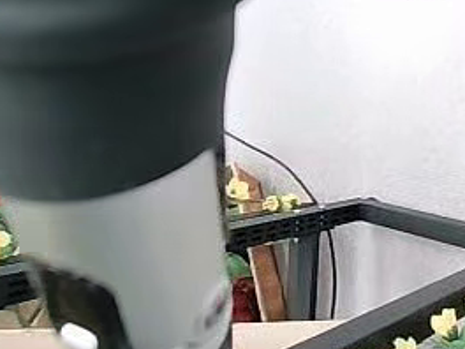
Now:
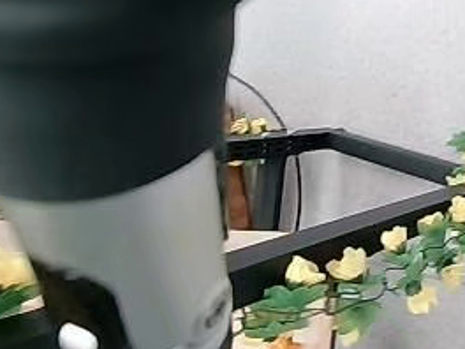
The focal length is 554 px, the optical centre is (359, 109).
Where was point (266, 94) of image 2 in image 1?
[295, 167]
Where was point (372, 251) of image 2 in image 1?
[422, 338]
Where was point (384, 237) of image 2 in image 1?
[434, 321]
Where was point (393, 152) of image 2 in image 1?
[429, 220]
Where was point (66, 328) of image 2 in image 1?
on the gripper
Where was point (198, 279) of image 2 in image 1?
on the gripper
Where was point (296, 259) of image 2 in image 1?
out of view
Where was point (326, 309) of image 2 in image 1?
out of view
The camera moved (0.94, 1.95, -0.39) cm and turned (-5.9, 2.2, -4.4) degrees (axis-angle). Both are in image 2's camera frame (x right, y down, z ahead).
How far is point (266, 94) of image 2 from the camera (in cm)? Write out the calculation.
Same point in image 1: (295, 167)
Lens distortion: small
Corrected for the turn = (295, 167) rotated by (5.9, -2.2, 4.4) degrees = (272, 104)
Disparity in y = 104 - 94 = 10 px
Pixels from centre = 104 - 109 = -5 px
Depth = (focal length * move down - pixels from centre * move ahead) / disparity = (554 * 1.95 - (-5) * (-0.39)) / 10 = (1080.3 - 1.95) / 10 = 1078.35 / 10 = 107.8 cm
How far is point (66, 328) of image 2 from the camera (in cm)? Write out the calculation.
Same point in image 1: it moves with the camera, so can't triangulate
Depth: about 8.3 cm
